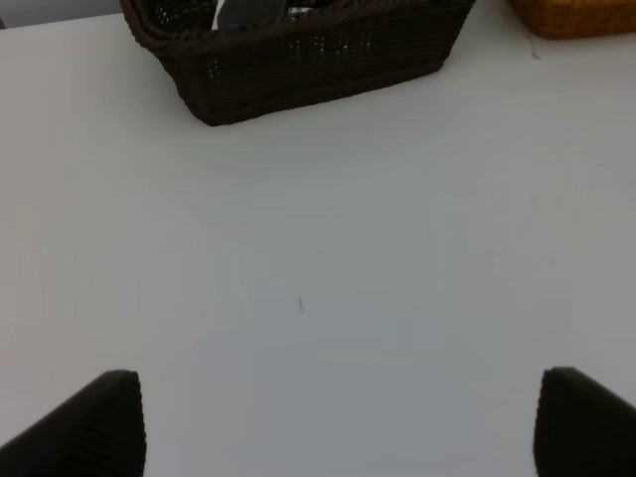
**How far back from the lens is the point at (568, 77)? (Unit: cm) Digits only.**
53.6

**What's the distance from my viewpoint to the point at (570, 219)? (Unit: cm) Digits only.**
44.6

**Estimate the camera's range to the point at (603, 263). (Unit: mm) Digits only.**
423

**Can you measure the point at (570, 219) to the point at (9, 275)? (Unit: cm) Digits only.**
40.0

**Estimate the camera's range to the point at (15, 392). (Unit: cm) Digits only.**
37.0

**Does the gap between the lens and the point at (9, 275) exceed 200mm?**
yes

